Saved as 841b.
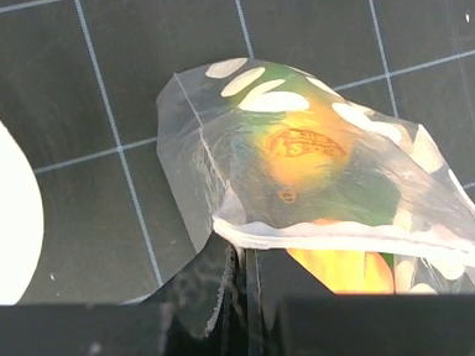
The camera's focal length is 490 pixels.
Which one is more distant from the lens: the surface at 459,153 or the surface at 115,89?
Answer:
the surface at 459,153
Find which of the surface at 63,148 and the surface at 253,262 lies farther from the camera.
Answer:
the surface at 63,148
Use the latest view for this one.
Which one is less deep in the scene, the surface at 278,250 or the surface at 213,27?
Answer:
the surface at 278,250
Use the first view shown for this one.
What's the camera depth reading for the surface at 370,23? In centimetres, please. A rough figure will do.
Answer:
37 centimetres
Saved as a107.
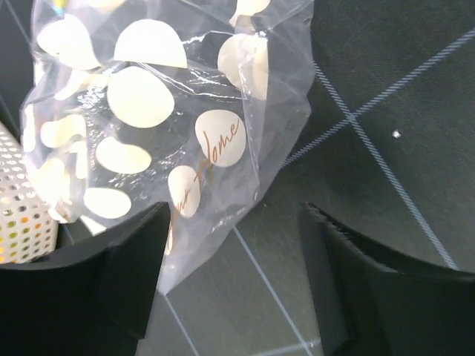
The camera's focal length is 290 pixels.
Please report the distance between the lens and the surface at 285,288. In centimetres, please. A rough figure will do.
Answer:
19 centimetres
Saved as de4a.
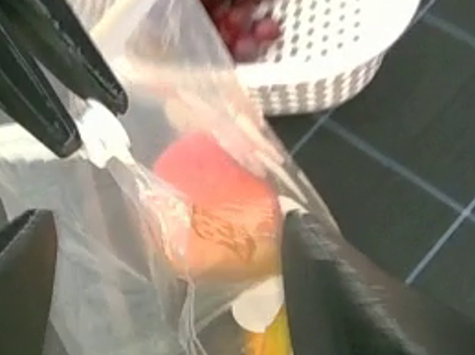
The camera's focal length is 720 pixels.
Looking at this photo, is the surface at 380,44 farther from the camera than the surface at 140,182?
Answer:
yes
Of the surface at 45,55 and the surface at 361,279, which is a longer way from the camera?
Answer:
the surface at 45,55
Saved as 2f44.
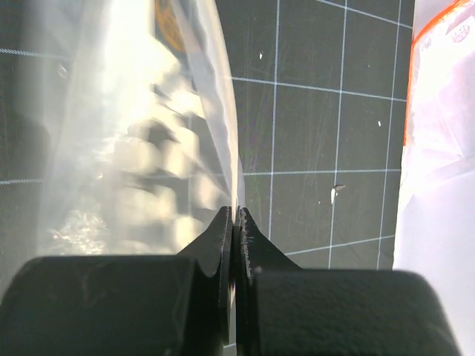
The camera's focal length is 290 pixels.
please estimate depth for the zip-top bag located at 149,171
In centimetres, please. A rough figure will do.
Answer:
28 centimetres
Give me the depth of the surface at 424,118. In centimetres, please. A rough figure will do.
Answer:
46 centimetres
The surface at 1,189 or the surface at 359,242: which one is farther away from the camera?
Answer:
the surface at 359,242
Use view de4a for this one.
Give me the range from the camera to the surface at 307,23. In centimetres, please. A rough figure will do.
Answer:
52 centimetres
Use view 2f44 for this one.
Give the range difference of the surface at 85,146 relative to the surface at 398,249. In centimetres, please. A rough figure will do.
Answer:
-22 centimetres
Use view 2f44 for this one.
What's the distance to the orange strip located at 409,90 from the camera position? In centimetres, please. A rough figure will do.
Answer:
45 centimetres
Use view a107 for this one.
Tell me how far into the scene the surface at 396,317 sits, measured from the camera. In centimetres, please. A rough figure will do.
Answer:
6 centimetres
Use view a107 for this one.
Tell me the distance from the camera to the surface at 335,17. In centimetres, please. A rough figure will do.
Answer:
15 centimetres
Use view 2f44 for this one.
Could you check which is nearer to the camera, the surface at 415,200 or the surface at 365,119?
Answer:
the surface at 365,119
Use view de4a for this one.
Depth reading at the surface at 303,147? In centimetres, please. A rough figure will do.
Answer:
48 centimetres
